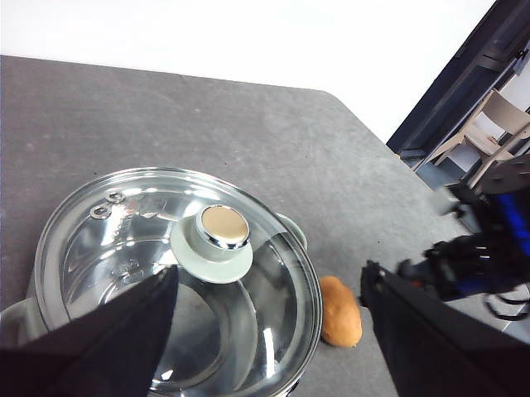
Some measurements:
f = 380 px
**The potato at pixel 340,311: how far in front of the fingers, along the direction the hand points?
A: 41.7 centimeters
B: 61.2 centimeters
C: 19.4 centimeters
D: 28.4 centimeters**
D

**Test item: indicate whether the potato at pixel 340,311 is located left or right of the gripper.
A: right
B: left**
A

